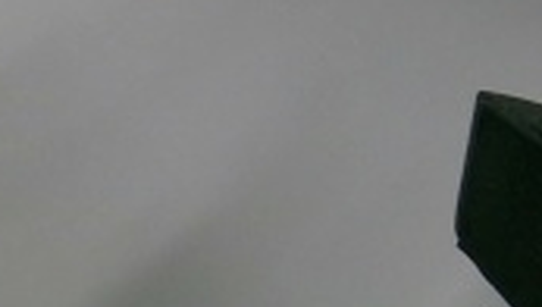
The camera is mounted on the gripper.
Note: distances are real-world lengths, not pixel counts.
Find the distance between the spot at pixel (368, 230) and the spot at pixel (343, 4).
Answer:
0.065m
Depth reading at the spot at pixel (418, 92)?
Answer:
0.180m
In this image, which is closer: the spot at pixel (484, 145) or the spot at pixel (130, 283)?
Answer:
the spot at pixel (484, 145)
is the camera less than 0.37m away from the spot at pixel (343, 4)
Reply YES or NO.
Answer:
YES
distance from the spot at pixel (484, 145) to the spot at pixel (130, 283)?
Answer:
0.083m
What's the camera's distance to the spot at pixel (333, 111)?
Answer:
0.175m
